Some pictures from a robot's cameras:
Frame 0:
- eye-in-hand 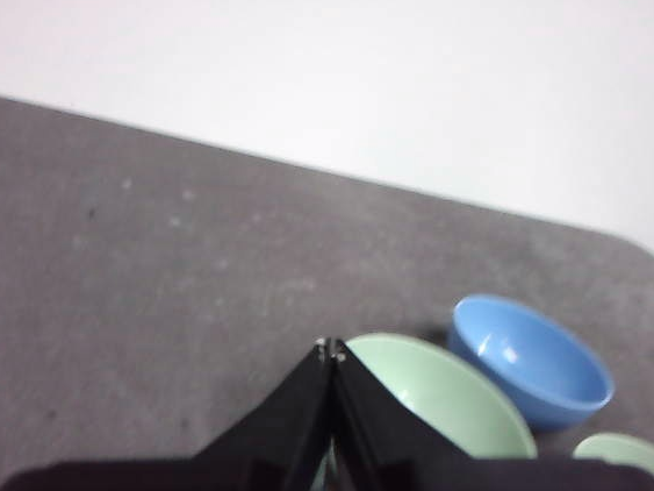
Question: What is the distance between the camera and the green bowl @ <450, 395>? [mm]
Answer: 378mm.

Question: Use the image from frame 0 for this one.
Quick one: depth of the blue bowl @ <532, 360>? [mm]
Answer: 495mm.

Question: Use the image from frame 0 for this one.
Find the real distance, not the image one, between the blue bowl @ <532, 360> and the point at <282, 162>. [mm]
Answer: 493mm.

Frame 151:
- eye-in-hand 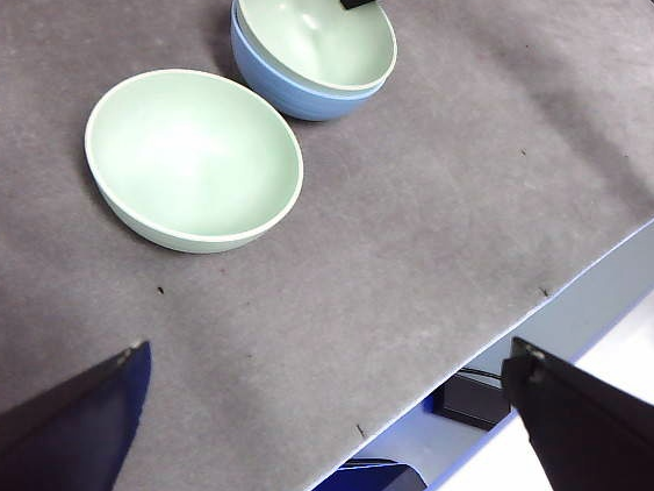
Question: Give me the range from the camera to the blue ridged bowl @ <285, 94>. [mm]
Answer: 404mm.

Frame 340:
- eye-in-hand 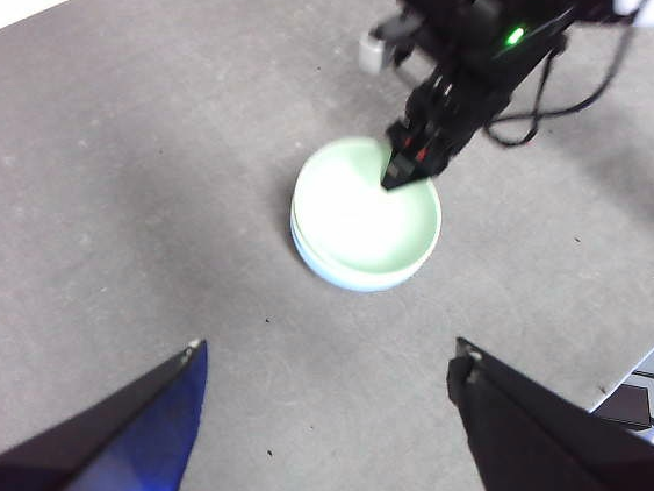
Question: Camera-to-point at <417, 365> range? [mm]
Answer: 511mm.

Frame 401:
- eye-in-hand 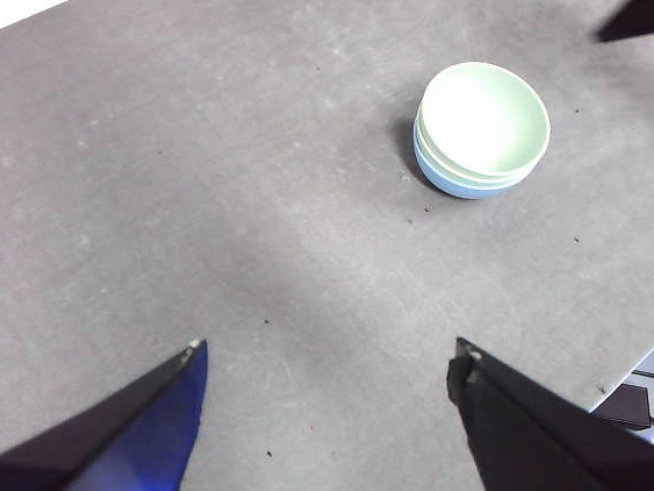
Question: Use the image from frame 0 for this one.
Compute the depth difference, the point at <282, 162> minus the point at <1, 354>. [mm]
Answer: 514mm.

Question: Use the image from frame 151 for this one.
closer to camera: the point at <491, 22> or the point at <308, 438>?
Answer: The point at <308, 438>.

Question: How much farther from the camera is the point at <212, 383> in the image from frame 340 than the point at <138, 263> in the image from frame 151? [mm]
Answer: 145mm.

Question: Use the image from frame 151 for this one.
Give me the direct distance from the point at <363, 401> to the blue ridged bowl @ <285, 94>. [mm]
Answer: 233mm.

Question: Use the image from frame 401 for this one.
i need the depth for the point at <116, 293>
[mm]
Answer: 534mm.

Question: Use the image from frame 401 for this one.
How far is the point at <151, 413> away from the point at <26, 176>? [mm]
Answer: 590mm.

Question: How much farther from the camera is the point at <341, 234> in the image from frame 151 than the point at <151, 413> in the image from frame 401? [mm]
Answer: 324mm.

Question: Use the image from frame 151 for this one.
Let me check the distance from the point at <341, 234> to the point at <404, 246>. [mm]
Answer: 56mm.

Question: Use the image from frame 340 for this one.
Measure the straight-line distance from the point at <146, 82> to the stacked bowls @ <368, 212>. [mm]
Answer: 349mm.

